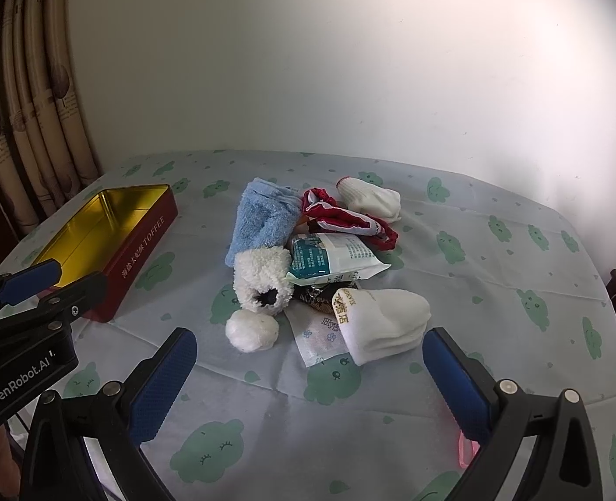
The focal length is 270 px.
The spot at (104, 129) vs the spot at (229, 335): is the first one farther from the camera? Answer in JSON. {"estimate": true}
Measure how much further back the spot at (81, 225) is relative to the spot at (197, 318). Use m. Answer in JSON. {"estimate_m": 0.090}
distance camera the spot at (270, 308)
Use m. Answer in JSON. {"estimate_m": 0.246}
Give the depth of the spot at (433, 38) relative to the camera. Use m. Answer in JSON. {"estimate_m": 0.321}
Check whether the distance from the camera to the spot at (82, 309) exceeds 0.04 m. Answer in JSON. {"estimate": true}
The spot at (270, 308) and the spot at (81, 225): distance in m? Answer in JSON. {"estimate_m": 0.388}
